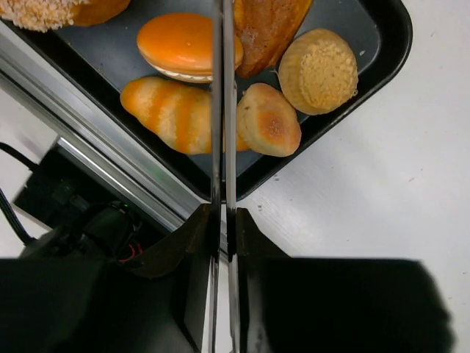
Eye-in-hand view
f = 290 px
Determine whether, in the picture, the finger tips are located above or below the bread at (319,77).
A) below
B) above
A
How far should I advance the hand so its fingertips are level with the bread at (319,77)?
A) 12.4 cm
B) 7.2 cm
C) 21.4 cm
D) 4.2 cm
A
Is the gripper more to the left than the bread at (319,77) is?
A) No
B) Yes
B
